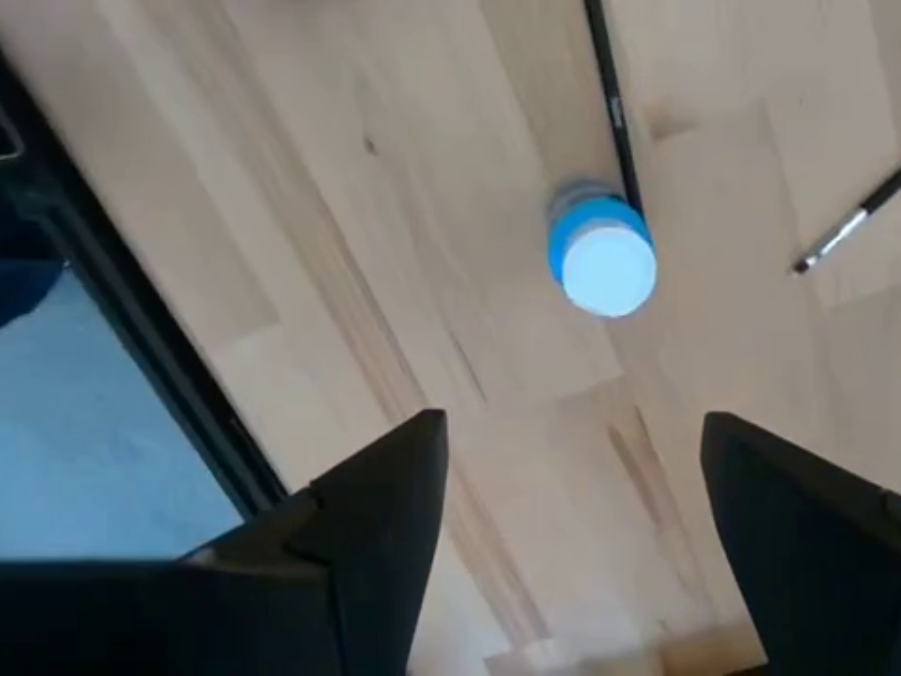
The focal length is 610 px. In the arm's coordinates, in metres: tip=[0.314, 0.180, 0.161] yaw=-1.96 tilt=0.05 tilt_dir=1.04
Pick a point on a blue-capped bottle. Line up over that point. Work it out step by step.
Blue-capped bottle: pixel (601, 261)
Spot straight below the gripper: (572, 309)
Error right in the picture ≈ 0.008 m
Error up in the picture ≈ 0.015 m
Picture right, in the arm's axes = (cos(yaw), sin(yaw)) = (cos(-1.96), sin(-1.96)) = (-0.379, -0.925)
Picture up, in the arm's axes = (-sin(yaw), cos(yaw)) = (0.925, -0.379)
Move = error right · picture right + error up · picture up = 0.008 · (-0.379, -0.925) + 0.015 · (0.925, -0.379) = (0.011, -0.013) m
Goal = tip + move = (0.314, 0.180) + (0.011, -0.013) = (0.325, 0.167) m
Distance to move = √(0.011² + (-0.013)²) = 0.017 m
Lined up before the move (within 0.02 m)? 0.017 < 0.02, so yes
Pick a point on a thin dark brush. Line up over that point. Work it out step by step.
Thin dark brush: pixel (610, 109)
Spot straight below the gripper: (572, 309)
Error right in the picture ≈ 0.016 m
Error up in the picture ≈ 0.055 m
Picture right, in the arm's axes = (cos(yaw), sin(yaw)) = (cos(-1.96), sin(-1.96)) = (-0.379, -0.925)
Picture up, in the arm's axes = (-sin(yaw), cos(yaw)) = (0.925, -0.379)
Move = error right · picture right + error up · picture up = 0.016 · (-0.379, -0.925) + 0.055 · (0.925, -0.379) = (0.045, -0.036) m
Goal = tip + move = (0.314, 0.180) + (0.045, -0.036) = (0.359, 0.144) m
Distance to move = √(0.045² + (-0.036)²) = 0.058 m
Lined up before the move (within 0.02 m)? 0.058 ≥ 0.02, so no
